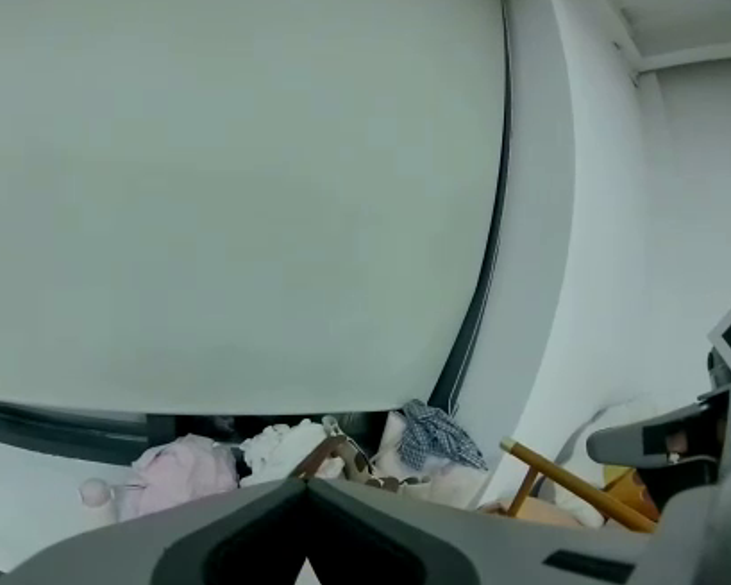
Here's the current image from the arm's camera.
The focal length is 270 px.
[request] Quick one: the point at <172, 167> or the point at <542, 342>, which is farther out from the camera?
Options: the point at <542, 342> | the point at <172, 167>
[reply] the point at <542, 342>
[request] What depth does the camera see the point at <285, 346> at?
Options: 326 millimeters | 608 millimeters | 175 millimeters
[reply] 608 millimeters
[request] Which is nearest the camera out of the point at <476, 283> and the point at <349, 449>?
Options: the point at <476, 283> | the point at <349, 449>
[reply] the point at <349, 449>
